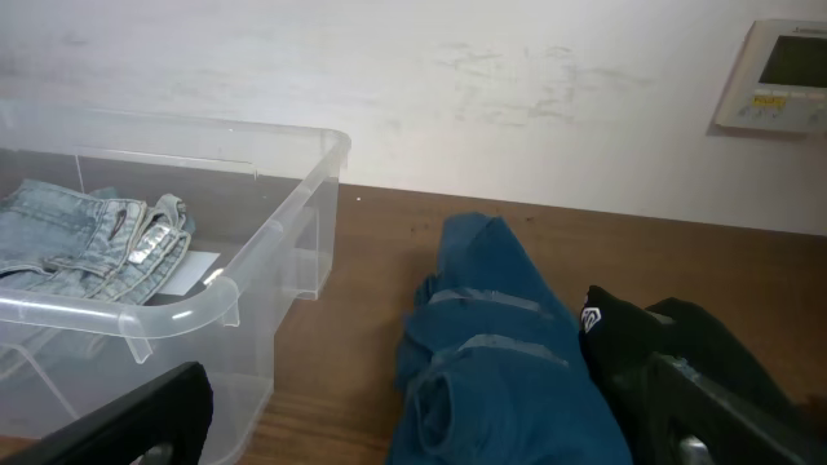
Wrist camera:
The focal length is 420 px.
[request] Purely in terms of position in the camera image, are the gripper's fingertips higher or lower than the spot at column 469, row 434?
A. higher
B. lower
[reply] A.
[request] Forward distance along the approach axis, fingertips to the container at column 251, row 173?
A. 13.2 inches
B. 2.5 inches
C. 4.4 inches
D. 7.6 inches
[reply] A.
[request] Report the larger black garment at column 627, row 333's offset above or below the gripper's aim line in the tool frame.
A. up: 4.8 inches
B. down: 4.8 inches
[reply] B.
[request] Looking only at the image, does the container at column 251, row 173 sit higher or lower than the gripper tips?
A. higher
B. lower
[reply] A.
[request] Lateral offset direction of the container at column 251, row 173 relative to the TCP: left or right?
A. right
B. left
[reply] B.
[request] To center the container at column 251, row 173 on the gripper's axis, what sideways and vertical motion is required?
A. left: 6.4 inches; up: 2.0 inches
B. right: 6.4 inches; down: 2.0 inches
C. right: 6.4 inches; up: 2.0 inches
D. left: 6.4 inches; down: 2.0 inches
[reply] D.
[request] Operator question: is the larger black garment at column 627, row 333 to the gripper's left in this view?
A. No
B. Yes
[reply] A.
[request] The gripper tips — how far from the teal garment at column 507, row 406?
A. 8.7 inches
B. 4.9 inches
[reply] B.
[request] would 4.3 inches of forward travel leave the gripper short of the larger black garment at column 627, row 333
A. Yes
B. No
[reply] A.
